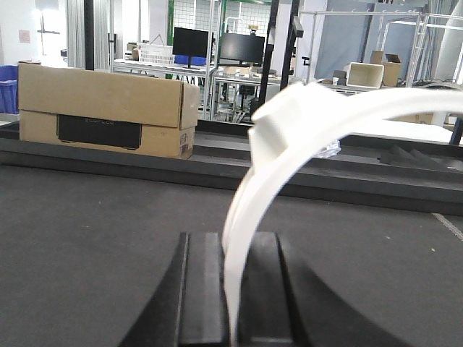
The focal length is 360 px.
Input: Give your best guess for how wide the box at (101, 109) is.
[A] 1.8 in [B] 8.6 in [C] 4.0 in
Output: B
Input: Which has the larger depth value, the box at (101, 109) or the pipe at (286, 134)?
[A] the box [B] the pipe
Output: A
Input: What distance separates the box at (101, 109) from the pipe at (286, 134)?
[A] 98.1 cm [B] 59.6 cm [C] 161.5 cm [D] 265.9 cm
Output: A
